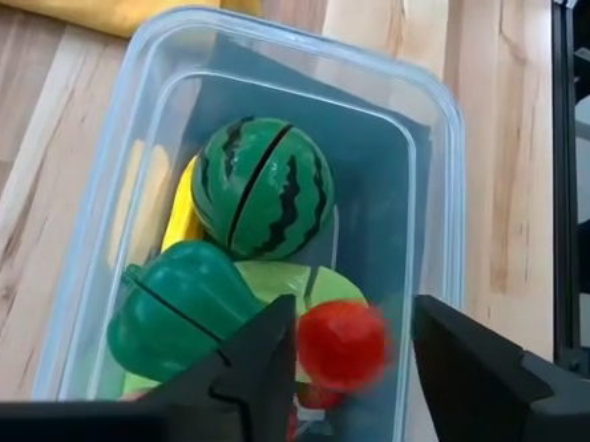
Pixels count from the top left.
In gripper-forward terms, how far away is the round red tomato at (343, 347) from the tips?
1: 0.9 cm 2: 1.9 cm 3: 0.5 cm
2
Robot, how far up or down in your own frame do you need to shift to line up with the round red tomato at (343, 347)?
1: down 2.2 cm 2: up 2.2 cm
1
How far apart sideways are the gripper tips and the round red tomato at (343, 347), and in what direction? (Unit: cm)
Left 0.4 cm
